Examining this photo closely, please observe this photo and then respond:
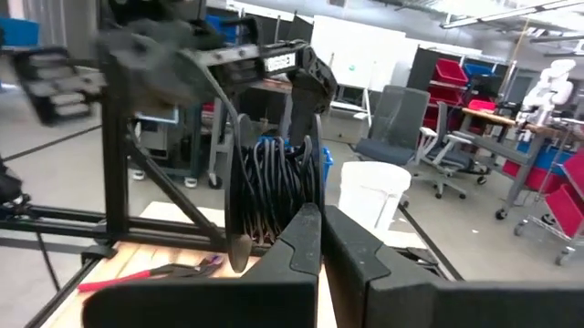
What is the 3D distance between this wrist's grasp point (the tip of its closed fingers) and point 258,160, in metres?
0.034

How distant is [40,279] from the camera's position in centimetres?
141.3

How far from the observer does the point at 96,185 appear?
91.43 inches

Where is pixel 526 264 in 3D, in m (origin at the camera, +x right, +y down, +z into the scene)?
(1.838, 0.784, 2.310)

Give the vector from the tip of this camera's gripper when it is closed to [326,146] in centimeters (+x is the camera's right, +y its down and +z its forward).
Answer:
(50.8, -32.6, 457.4)

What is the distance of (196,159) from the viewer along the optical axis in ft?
8.387

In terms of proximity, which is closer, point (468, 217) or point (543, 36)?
point (468, 217)

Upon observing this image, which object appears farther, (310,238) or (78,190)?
(78,190)

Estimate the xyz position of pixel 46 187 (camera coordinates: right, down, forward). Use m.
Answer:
(-1.847, 0.162, 2.189)

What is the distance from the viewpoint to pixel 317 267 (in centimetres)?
6.2

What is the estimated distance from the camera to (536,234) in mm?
2837

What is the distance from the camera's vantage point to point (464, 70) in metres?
4.560

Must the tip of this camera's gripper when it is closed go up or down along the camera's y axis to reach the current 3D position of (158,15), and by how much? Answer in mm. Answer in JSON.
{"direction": "up", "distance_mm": 128}

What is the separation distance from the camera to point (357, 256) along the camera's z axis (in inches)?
2.67

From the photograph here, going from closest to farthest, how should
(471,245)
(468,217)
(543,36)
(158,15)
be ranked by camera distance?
(158,15) → (471,245) → (468,217) → (543,36)

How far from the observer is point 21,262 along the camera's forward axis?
1.488 metres

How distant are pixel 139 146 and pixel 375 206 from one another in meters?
1.511

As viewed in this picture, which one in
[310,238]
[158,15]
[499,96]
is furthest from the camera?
[499,96]

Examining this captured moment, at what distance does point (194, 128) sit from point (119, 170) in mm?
1985

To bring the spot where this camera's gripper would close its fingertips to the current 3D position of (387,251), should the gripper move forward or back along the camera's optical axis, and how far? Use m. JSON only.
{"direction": "back", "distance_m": 0.039}

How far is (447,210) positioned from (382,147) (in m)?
1.011

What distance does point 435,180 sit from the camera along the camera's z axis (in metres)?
3.613

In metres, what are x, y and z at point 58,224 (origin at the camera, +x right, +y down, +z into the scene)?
(-0.504, 0.127, 0.627)

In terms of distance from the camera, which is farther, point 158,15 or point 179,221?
point 179,221

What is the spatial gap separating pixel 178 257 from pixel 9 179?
38.5 cm

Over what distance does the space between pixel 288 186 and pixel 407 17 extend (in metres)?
5.986

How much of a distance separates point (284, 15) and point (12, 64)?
16.041 ft
